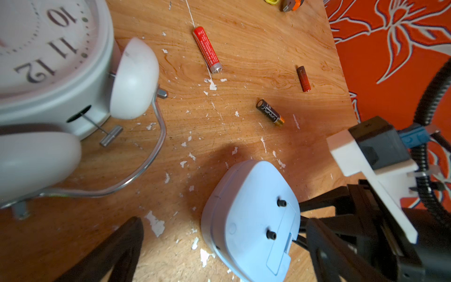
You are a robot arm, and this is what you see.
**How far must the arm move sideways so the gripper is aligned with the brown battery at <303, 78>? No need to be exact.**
Just about 0.15 m to the right.

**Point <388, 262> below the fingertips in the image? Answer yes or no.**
Yes.

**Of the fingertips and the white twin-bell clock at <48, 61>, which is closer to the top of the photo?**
The white twin-bell clock at <48, 61> is closer to the top edge than the fingertips.

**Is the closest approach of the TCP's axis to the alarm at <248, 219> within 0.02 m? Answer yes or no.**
No.

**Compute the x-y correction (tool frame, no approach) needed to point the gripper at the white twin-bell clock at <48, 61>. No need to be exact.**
About 0.08 m to the left and 0.08 m up.

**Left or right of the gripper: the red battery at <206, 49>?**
My answer: left.

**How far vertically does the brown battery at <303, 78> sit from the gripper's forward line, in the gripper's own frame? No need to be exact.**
That's 0.04 m up, gripper frame.

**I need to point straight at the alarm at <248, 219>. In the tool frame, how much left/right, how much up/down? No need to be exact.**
To line the gripper up with the alarm at <248, 219> in its own frame, it should move 0.02 m to the right and 0.03 m down.

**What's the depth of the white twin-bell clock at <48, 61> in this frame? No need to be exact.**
0.07 m.

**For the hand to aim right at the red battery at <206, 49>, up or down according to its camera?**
Nudge it up.

